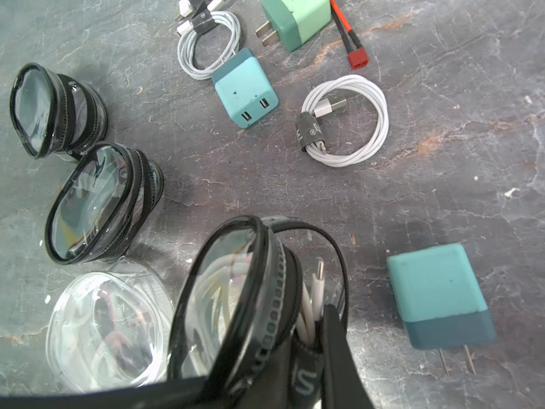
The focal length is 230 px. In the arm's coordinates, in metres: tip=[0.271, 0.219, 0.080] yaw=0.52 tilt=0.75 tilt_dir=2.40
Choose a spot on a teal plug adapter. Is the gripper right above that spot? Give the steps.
Teal plug adapter: at (243, 87)
Going straight down, the gripper lands at: (301, 328)
Offset right in the picture ≈ -0.060 m
Offset up in the picture ≈ 0.149 m
Picture right, in the arm's axes = (cos(yaw), sin(yaw)) = (cos(0.52), sin(0.52)) = (0.868, 0.497)
Picture up, in the arm's axes = (-sin(yaw), cos(yaw)) = (-0.497, 0.868)
Move = offset right × picture right + offset up × picture up = -0.060 × (0.868, 0.497) + 0.149 × (-0.497, 0.868) = (-0.126, 0.100) m
Goal = tip + move = (0.271, 0.219) + (-0.126, 0.100) = (0.145, 0.319) m
Distance to move = √((-0.126)² + 0.100²) = 0.161 m
Lined up (within 0.02 m)? 0.161 ≥ 0.02, so no
